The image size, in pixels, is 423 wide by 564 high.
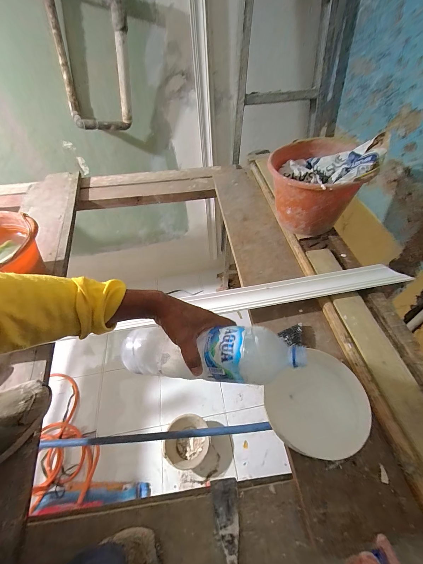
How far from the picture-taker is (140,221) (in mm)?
1744

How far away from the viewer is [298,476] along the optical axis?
0.405 meters

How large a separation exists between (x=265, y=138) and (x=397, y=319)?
1.211 meters

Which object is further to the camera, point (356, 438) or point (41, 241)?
point (41, 241)

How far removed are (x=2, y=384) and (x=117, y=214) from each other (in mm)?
1350

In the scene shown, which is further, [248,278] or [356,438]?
[248,278]

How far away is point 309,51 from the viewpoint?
106.5cm

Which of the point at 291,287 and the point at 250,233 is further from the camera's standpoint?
the point at 250,233

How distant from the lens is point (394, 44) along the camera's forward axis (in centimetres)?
86.1

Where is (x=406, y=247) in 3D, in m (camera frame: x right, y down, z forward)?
(0.765, -0.135, 0.928)

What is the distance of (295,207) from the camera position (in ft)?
2.219

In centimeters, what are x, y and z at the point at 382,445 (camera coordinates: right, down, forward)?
(30.7, 29.5, 42.6)

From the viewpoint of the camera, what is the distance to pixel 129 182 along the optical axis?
44.76 inches

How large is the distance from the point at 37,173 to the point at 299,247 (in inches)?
61.64

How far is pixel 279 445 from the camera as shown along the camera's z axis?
4.373 feet

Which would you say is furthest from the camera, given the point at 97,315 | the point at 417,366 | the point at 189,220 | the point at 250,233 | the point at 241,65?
the point at 189,220

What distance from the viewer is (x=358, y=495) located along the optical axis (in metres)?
0.390

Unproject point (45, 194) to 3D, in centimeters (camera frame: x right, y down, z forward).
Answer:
(-72.7, -38.2, 103.6)

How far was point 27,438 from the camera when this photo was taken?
0.456 meters

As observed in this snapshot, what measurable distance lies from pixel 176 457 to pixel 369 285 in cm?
136.8

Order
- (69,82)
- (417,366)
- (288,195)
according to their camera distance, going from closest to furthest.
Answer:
(417,366) < (288,195) < (69,82)

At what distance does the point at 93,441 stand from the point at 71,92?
5.062 feet

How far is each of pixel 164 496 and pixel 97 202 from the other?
1066 millimetres
